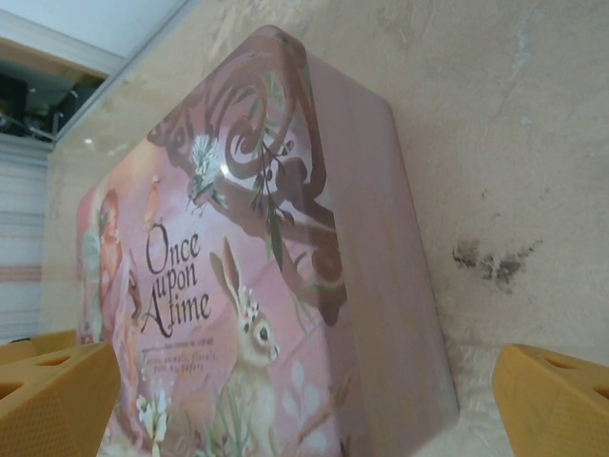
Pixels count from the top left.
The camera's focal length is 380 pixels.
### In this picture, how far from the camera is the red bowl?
red bowl not found

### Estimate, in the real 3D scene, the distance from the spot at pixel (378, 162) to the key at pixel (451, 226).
no key in this image

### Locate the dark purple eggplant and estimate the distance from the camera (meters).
not in the image

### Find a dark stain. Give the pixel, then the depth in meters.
(490, 259), 0.164 m

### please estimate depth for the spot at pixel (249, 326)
0.139 m

